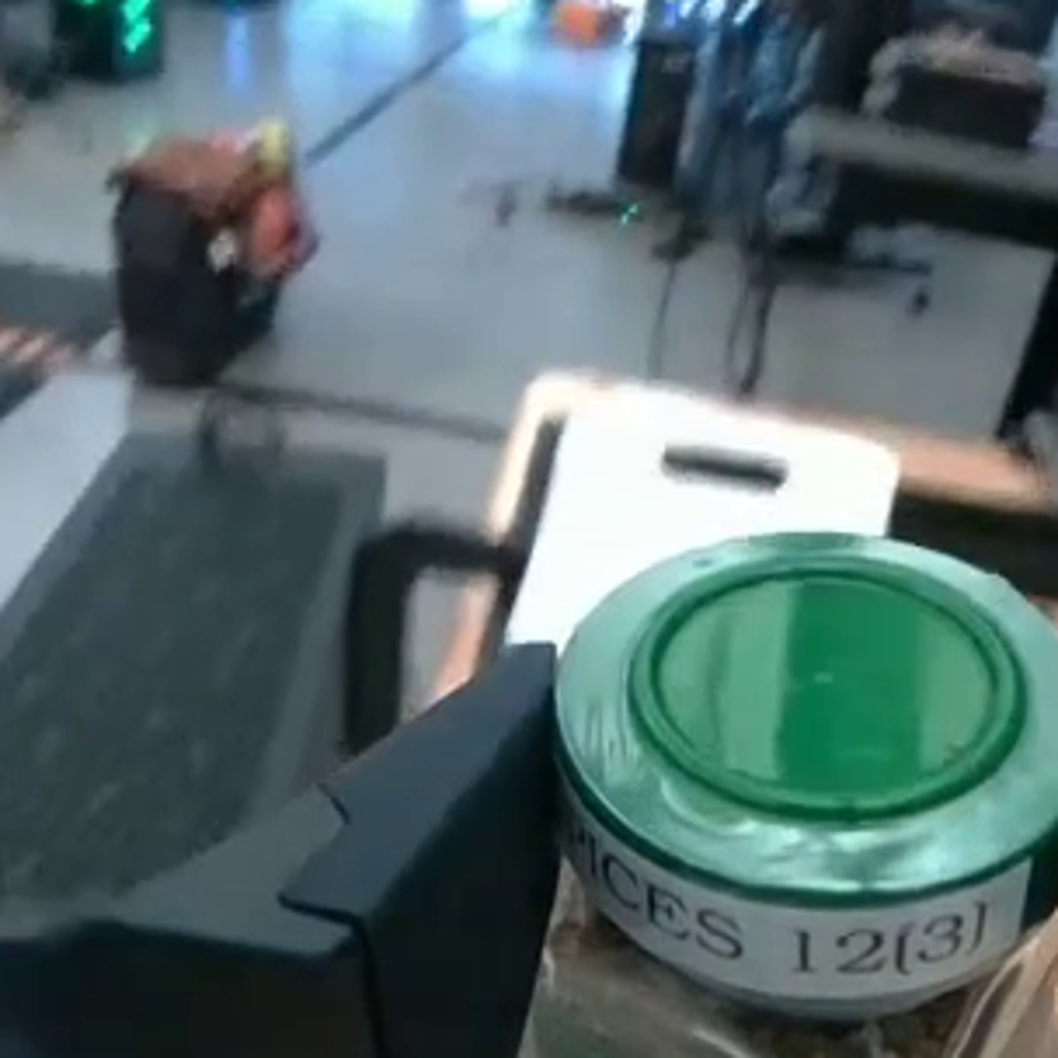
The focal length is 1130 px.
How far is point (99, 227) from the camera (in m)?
2.93
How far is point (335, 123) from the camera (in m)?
4.10
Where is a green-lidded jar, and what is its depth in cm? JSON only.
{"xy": [826, 697], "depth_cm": 8.8}
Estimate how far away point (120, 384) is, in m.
2.25
